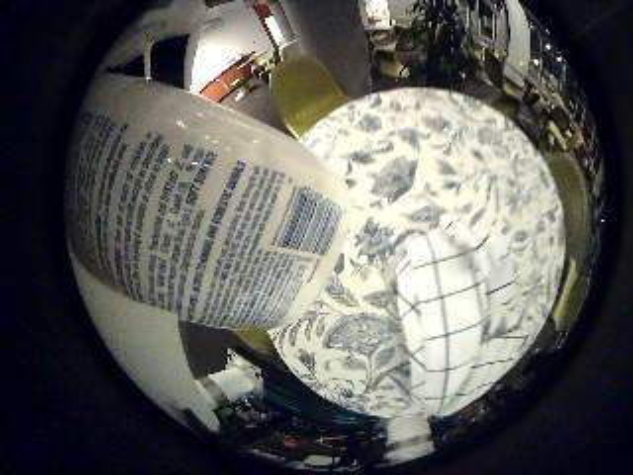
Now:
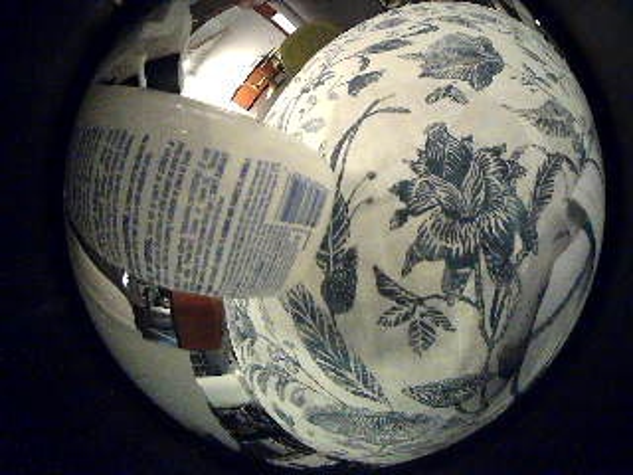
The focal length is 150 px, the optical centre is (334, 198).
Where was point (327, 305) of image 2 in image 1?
[334, 271]
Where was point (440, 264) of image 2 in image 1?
[366, 256]
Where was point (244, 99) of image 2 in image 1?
[212, 94]
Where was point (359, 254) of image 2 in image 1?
[344, 254]
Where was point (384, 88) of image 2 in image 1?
[356, 193]
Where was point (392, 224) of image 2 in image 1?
[354, 246]
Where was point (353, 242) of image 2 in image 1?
[342, 251]
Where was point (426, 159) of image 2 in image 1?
[364, 228]
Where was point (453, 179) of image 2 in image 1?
[371, 235]
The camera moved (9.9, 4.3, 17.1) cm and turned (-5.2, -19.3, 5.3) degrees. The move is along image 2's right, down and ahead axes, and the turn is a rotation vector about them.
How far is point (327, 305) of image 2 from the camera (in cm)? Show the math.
In image 1: (334, 271)
Lens distortion: too large to triangulate
Depth ≈ 7.3 cm
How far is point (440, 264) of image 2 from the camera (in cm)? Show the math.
In image 1: (366, 256)
Lens distortion: too large to triangulate
Depth ≈ 5.1 cm
